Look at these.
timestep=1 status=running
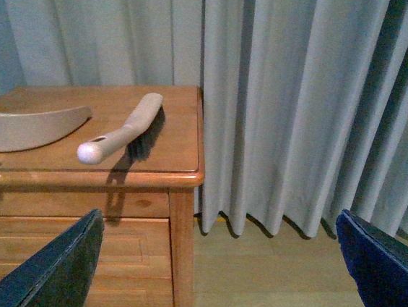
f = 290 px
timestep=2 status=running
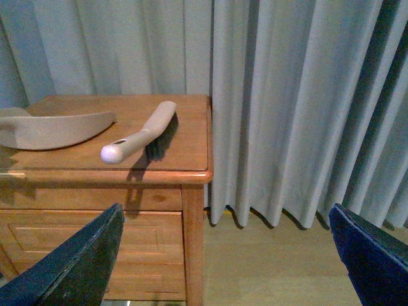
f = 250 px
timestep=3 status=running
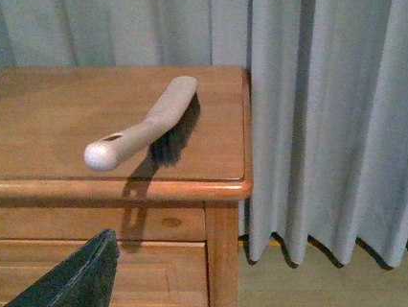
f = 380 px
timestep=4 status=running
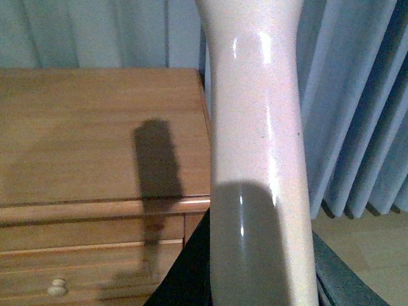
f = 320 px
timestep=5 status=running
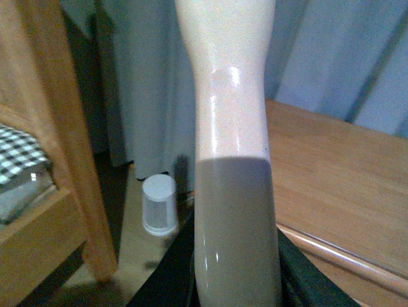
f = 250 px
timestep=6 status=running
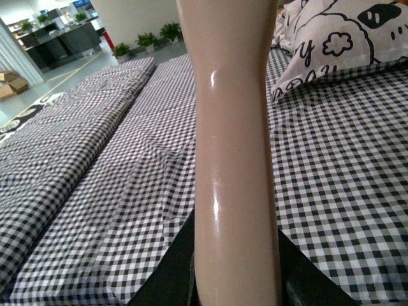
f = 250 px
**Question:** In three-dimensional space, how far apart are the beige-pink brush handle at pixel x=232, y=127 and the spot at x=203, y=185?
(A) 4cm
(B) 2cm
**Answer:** B

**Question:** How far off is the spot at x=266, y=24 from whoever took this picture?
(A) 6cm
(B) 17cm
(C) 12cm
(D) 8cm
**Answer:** D

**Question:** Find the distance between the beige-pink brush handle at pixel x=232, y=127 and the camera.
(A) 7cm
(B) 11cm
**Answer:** A

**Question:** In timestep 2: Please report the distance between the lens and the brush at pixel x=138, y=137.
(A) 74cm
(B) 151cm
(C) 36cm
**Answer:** C

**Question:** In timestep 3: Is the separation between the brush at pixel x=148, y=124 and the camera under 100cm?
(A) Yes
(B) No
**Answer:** A

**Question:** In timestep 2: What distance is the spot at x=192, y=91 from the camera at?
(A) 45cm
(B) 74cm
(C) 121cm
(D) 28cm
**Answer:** B

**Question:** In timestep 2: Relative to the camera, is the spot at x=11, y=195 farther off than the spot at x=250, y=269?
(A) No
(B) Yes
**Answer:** A

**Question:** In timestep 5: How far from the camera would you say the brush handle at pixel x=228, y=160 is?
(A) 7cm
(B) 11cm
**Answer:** A

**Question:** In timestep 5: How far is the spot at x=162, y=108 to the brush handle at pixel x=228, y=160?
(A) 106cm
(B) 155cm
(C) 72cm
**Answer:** C

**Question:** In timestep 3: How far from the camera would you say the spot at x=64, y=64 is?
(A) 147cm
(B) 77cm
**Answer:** B

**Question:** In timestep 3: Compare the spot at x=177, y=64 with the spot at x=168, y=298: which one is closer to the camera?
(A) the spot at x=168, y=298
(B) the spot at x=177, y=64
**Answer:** A

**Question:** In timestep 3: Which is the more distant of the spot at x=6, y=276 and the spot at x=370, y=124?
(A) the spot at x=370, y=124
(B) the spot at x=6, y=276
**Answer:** A

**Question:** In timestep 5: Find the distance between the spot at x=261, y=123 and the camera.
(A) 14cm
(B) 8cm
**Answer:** B

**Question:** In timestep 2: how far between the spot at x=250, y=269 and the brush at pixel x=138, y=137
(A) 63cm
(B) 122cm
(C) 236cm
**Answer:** A

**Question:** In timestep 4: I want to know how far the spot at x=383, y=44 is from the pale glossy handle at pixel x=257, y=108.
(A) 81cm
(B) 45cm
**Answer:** A

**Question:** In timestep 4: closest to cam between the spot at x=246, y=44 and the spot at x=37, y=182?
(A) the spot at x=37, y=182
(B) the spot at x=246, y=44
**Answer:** B

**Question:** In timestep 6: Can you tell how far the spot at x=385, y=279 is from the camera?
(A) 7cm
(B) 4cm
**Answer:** A

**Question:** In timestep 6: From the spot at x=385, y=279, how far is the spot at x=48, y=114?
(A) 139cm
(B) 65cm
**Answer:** A

